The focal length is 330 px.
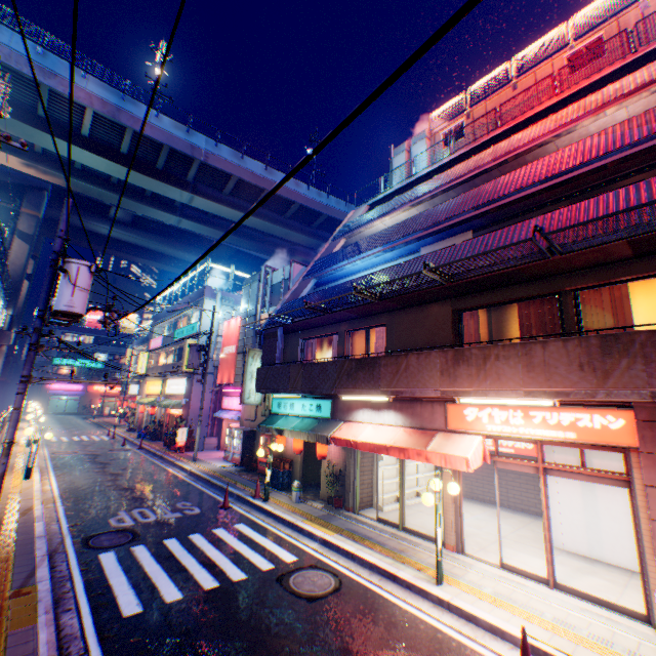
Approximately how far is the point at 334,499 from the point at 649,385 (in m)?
10.2

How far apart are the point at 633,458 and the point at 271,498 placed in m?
11.5

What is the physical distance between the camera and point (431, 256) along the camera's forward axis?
10766 millimetres

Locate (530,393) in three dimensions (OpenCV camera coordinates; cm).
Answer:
(438, 141, 709)

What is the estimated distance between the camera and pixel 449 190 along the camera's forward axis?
48.2 ft

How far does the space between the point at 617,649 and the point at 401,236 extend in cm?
1239

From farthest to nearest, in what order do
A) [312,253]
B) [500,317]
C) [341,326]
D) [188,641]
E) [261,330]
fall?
[312,253] > [261,330] > [341,326] > [500,317] > [188,641]

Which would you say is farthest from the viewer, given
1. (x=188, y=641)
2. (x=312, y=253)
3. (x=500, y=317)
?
(x=312, y=253)

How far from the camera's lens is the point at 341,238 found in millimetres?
19547

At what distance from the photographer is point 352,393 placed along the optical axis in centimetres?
1102

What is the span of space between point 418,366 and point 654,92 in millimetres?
10931

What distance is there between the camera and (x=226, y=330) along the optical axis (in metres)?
26.2

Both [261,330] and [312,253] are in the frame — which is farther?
[312,253]

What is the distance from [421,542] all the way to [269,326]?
10749 mm

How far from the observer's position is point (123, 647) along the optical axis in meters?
5.39

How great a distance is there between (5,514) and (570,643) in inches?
591

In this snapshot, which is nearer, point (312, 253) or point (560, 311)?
point (560, 311)

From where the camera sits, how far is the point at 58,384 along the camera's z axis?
58531 millimetres

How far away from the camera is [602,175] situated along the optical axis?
30.2 feet

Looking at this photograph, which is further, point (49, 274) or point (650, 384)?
point (49, 274)

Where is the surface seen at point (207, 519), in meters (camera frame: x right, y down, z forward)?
(-4.13, 6.56, 11.26)

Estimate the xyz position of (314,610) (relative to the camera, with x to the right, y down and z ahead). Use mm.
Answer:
(-278, 5673, 6590)

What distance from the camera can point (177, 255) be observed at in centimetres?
4897
